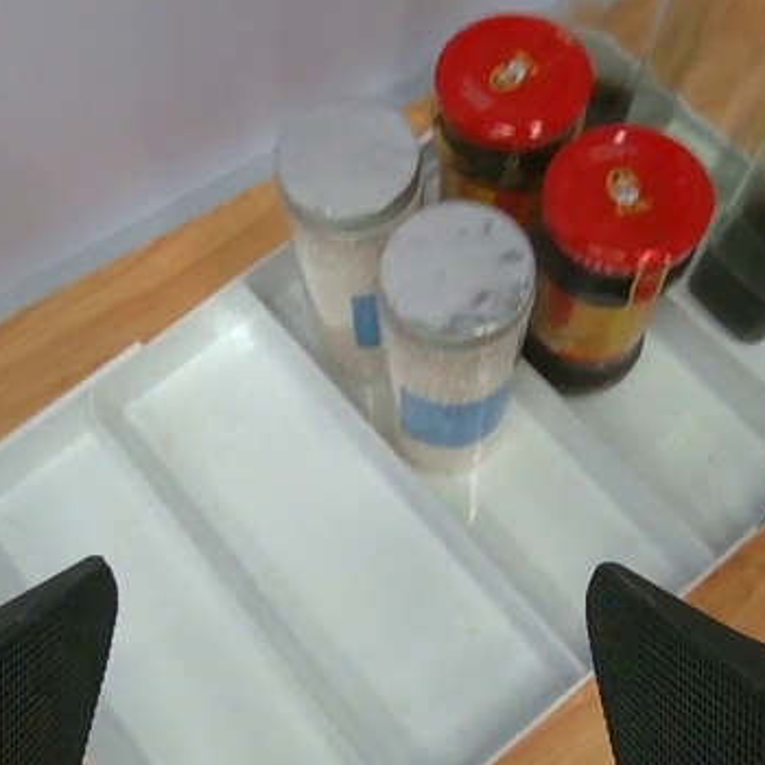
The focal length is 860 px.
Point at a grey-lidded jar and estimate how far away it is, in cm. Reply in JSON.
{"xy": [460, 261], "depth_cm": 31.1}
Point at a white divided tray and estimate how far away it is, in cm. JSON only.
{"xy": [348, 626], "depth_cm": 42.1}
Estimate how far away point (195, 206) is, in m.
0.527
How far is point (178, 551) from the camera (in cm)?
44.1
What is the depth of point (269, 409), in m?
0.460
